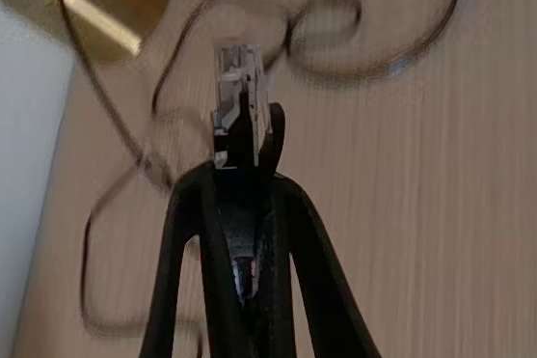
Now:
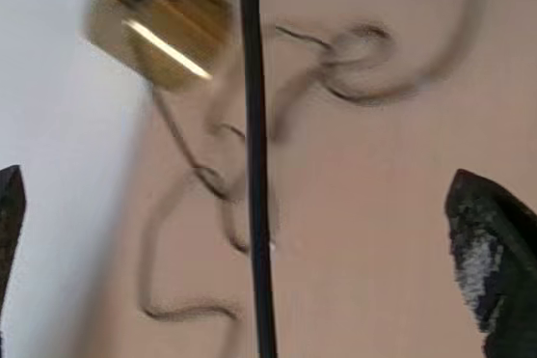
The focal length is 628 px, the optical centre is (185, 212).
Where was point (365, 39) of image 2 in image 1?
[337, 6]
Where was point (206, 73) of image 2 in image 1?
[145, 46]
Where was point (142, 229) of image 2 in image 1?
[79, 227]
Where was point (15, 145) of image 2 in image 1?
out of view
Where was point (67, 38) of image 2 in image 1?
out of view
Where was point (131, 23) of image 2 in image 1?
out of view
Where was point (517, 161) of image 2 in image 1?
[518, 155]
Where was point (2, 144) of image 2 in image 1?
out of view
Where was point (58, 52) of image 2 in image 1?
out of view
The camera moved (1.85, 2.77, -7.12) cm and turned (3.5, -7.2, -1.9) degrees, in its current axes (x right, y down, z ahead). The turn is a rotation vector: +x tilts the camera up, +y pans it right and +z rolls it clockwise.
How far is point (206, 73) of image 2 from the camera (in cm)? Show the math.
Match in image 1: (145, 46)
Lens distortion: small
Corrected for the turn = (145, 46) rotated by (-3.5, 7.2, 1.9) degrees = (229, 87)
Disparity in x = 229 - 206 = 23 px
Pixels from centre = 229 - 185 = 44 px
Depth = (focal length × move right - pixels from centre × move ahead) / disparity = (628 × 1.85 - 44 × (-7.12)) / 23 = (1161.8 - (-313.28)) / 23 = 1475.08 / 23 = 64.1 cm
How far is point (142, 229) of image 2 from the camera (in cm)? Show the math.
Match in image 1: (79, 227)
Lens distortion: small
Corrected for the turn = (79, 227) rotated by (-3.5, 7.2, 1.9) degrees = (158, 263)
Disparity in y = 263 - 229 = 34 px
Pixels from centre = 263 - 212 = 51 px
Depth = (focal length × move down - pixels from centre × move ahead) / disparity = (628 × 2.77 - 51 × (-7.12)) / 34 = (1739.56 - (-363.12)) / 34 = 2102.68 / 34 = 61.8 cm
